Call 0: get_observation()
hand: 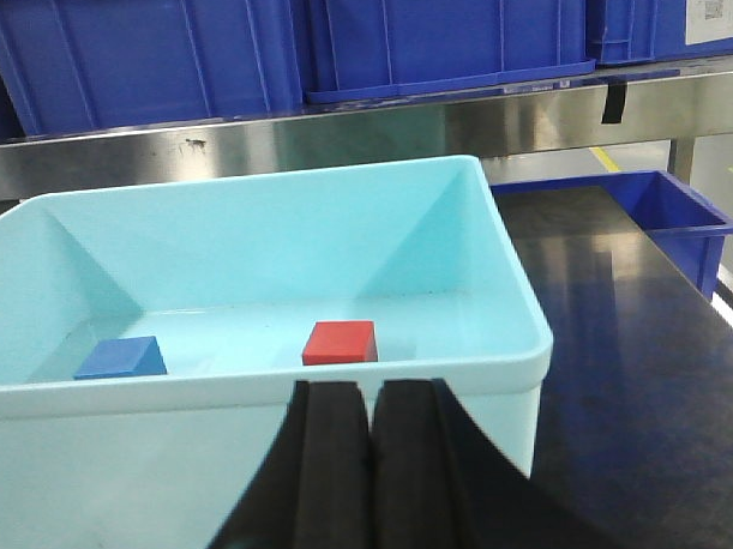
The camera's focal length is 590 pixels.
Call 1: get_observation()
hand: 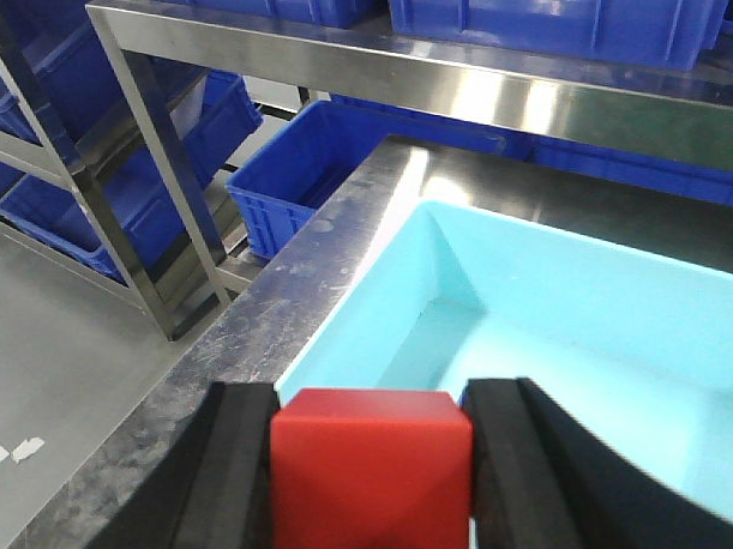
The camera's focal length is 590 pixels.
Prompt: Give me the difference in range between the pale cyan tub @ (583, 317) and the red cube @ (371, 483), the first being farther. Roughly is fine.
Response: 32 centimeters

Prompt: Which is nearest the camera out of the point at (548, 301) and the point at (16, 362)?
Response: the point at (548, 301)

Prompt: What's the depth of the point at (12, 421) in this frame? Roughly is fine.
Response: 135 centimeters

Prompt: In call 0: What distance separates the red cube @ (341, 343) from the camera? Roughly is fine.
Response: 32 centimeters

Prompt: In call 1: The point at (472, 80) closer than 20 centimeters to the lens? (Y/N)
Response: N

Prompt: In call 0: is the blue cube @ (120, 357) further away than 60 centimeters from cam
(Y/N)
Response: N

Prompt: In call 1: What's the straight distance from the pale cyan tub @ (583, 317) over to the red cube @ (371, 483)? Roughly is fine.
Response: 35 centimeters

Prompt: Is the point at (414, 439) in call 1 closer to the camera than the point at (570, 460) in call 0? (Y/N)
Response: Y

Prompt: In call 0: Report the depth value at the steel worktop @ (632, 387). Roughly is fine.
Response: 32 centimeters

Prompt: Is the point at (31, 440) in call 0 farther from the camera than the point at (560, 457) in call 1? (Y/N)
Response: Y

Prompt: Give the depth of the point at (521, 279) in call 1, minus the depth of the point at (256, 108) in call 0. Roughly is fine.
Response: -19 centimeters

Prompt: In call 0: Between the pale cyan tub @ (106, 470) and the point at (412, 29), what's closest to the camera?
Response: the pale cyan tub @ (106, 470)

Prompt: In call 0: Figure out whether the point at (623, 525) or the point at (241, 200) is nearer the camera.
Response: the point at (623, 525)

